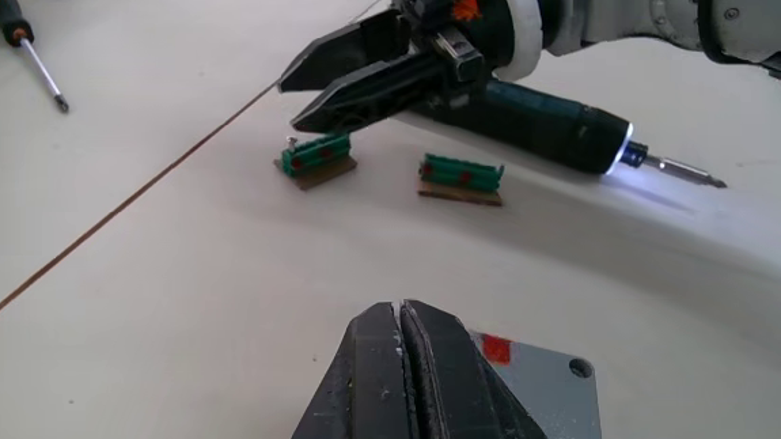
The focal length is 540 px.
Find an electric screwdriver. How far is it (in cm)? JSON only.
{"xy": [545, 117], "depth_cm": 34.4}
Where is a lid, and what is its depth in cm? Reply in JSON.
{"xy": [550, 413], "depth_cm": 16.1}
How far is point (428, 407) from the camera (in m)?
0.067
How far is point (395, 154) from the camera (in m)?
0.342
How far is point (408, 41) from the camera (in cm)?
28.2
